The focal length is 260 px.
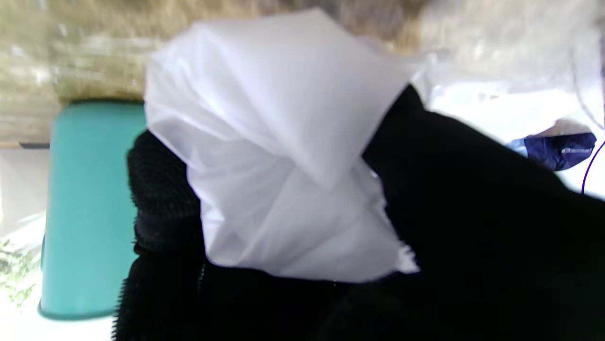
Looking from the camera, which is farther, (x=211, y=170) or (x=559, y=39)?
(x=559, y=39)

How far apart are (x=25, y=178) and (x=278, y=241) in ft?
1.79

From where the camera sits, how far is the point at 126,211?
17.9 centimetres

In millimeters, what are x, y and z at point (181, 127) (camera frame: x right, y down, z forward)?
(-37, -14, 85)

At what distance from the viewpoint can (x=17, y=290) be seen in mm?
409

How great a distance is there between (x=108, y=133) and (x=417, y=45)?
200 millimetres

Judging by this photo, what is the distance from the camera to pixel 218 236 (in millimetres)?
85

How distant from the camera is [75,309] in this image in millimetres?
163

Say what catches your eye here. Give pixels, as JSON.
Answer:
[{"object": "glove", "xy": [289, 156]}]

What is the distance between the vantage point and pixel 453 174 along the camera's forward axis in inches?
2.37

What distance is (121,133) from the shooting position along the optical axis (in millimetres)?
183

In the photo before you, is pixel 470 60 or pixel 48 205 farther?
pixel 48 205

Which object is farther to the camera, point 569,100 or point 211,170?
point 569,100

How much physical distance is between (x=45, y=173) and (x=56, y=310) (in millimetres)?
388

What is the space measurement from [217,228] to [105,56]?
0.10 m

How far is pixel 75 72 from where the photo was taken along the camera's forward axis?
135mm

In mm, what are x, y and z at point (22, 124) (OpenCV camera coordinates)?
(-263, -44, 245)

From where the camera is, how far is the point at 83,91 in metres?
0.17
